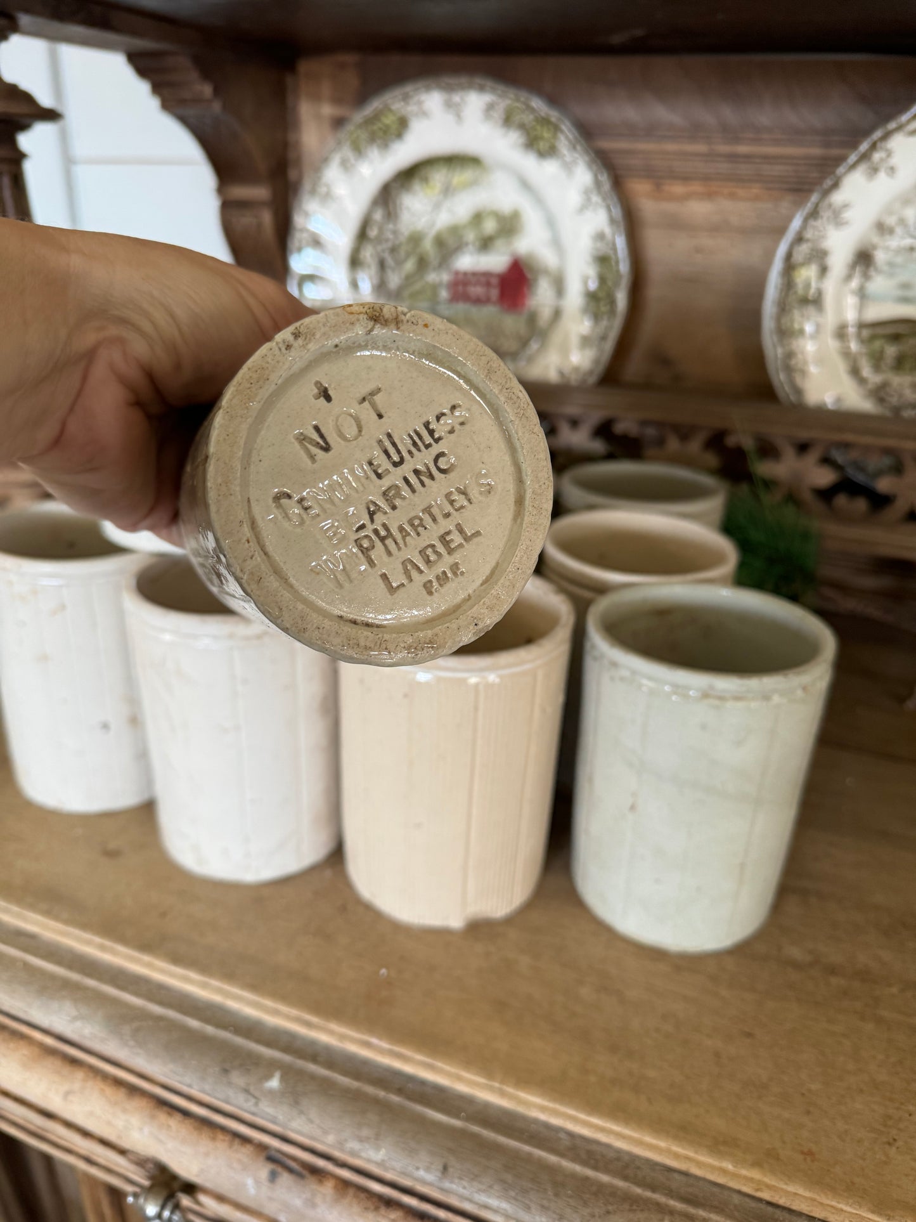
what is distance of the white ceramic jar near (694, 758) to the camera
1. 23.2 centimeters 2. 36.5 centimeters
2.

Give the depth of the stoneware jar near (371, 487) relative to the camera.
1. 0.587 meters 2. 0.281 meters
2.

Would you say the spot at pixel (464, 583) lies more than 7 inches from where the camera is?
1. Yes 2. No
1.

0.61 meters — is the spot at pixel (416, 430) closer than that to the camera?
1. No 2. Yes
2.

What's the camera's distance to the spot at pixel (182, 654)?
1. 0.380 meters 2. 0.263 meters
1.

